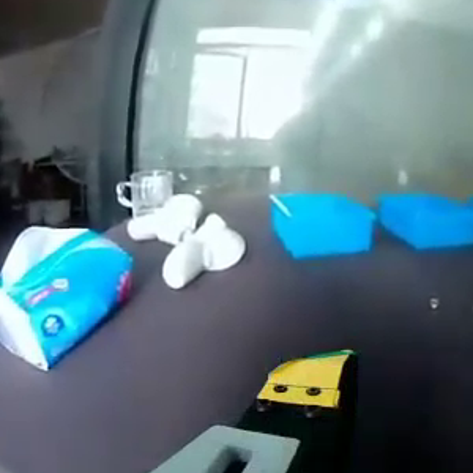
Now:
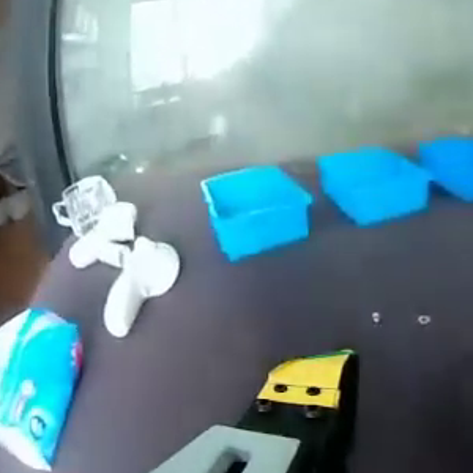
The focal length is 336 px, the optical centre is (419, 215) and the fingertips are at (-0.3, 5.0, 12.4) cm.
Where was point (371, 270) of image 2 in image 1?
[424, 282]
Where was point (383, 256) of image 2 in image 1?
[438, 270]
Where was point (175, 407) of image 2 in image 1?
[211, 365]
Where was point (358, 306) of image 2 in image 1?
[410, 308]
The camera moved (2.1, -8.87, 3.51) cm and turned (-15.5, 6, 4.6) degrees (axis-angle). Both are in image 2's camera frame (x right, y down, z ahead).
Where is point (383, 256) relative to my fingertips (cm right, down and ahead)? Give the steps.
Match in image 1: (438, 270)
Lens distortion: small
With the camera's turn undone = (438, 270) rotated by (15.5, -6, -4.6) degrees = (403, 178)
Shift in y = 178 - 256 = -78 px
Pixels from centre = 178 - 215 = -37 px
Depth = (focal length · move down - pixels from centre · move ahead) / shift = (336 · (-8.87) - (-37) · 3.51) / (-78) = (-2980.32 - (-129.87)) / (-78) = -2850.45 / (-78) = 36.5 cm
Right of the camera = (x - centre x) · depth / focal length = (383 - 419) · 36.5 / 336 = -3.9 cm
Down from the camera = (y - centre y) · depth / focal length = (256 - 215) · 36.5 / 336 = 4.5 cm
Offset = (right, down, depth) - fingertips = (-3.9, 4.5, 36.5) - (-0.3, 5.0, 12.4) = (-3.6, -0.5, 24.1) cm
Between the fingers? no
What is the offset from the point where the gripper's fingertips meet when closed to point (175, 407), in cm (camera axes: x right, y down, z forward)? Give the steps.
Match in image 1: (211, 365)
Lens distortion: too large to triangulate
Estimated depth ≈ 16.6 cm
Right of the camera ≈ -17.9 cm
Down from the camera ≈ 14.1 cm
Offset = (right, down, depth) - fingertips = (-17.9, 14.1, 16.6) - (-0.3, 5.0, 12.4) = (-17.6, 9.1, 4.2) cm
Between the fingers? no
